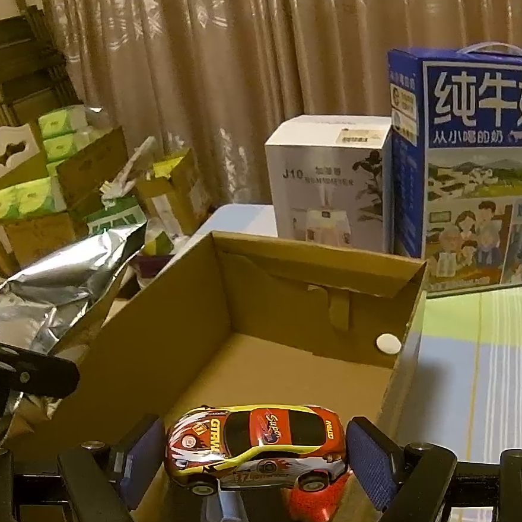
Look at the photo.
Question: Between saying the box @ (489, 131) is on the photo's right and saying it is on the photo's left, which is the mistake, the second or the first?
Answer: The second

Question: Suppose you trimmed away the right half of the picture. Would most of the box @ (489, 131) remain?
Answer: No

